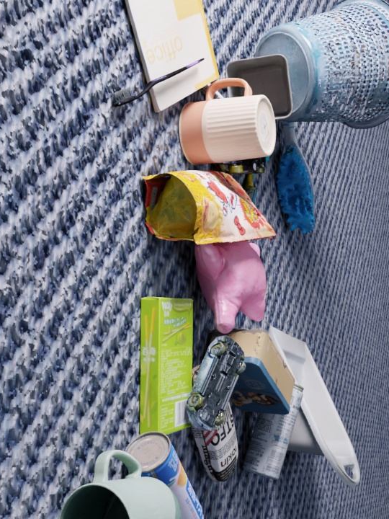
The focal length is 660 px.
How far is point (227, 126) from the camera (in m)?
0.828
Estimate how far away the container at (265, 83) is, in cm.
99.2
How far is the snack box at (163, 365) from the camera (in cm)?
77.5
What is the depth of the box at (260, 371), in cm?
93.9
